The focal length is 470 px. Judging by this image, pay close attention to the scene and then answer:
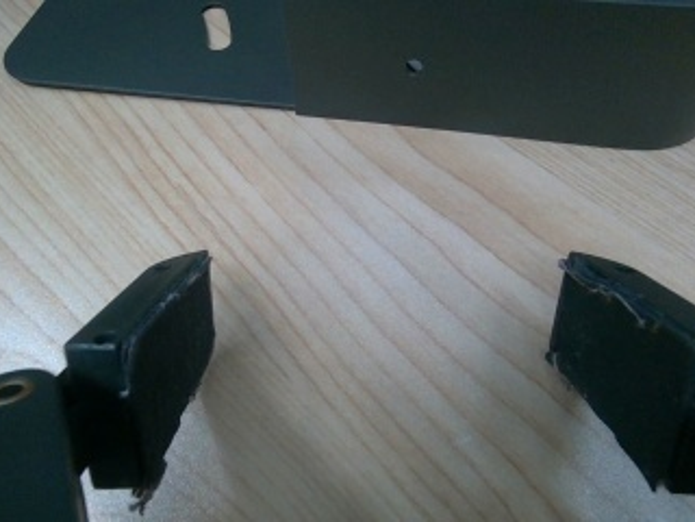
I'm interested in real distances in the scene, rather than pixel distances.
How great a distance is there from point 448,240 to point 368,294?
0.03m

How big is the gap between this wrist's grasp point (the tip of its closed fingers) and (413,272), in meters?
0.01

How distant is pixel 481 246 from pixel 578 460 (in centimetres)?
5.0

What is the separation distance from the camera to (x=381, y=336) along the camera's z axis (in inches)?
4.19

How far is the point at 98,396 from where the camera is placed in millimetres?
62

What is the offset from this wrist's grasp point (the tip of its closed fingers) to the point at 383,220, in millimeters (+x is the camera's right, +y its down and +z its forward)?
(3, -17, 8)

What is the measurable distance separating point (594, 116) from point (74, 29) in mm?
167

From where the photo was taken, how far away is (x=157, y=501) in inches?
3.57

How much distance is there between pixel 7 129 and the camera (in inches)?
5.45

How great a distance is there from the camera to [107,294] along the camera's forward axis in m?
0.11

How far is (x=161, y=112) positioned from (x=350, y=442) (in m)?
0.11

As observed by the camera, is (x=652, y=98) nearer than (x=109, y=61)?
Yes

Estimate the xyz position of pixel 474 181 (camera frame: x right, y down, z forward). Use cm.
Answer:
(3.4, -2.1, 12.6)

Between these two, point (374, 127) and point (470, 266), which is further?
point (374, 127)

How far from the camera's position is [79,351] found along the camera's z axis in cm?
6.0

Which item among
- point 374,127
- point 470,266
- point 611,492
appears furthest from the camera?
point 374,127

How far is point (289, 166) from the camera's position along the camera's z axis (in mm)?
130

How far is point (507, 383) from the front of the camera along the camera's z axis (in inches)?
3.98

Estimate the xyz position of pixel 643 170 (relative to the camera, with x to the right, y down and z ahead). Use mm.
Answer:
(79, -24, 128)

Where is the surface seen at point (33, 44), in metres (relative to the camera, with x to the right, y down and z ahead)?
(-0.105, -0.073, 0.155)

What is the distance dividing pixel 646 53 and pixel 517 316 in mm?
66

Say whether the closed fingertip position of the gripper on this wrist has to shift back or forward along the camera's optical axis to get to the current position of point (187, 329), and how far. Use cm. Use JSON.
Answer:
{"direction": "back", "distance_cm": 3.3}

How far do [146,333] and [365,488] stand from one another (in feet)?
0.17

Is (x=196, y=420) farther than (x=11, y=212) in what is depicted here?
No

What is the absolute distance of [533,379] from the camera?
0.10 metres

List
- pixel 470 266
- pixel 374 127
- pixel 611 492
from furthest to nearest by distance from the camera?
1. pixel 374 127
2. pixel 470 266
3. pixel 611 492

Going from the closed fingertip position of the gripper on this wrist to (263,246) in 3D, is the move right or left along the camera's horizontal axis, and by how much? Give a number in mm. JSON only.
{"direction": "left", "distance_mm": 27}
